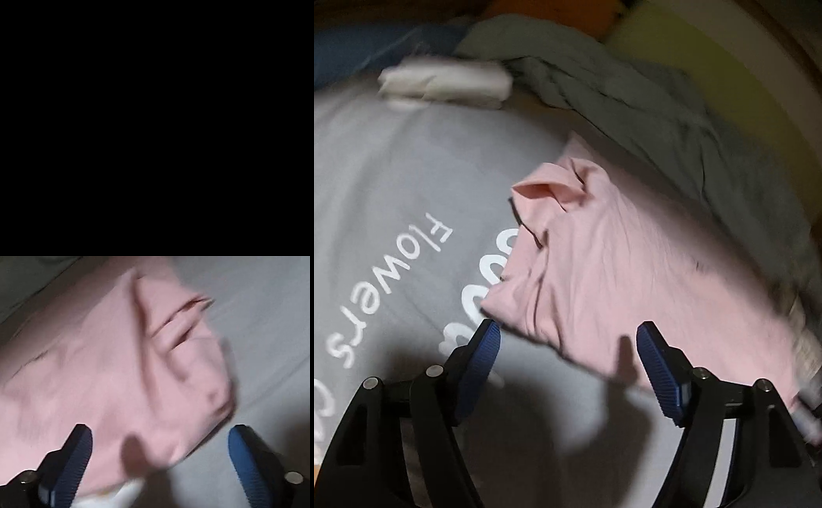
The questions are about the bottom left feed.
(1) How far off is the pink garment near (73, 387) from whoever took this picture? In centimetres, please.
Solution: It's 18.7 cm away.
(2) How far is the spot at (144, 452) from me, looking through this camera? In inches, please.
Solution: I'd say 5.1 in.
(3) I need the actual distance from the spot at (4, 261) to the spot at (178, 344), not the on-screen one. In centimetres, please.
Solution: About 55.9 cm, straight-line.
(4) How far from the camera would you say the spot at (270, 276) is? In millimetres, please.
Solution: Around 158 mm.
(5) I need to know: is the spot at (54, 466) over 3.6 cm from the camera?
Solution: yes
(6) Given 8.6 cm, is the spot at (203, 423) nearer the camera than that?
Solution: no
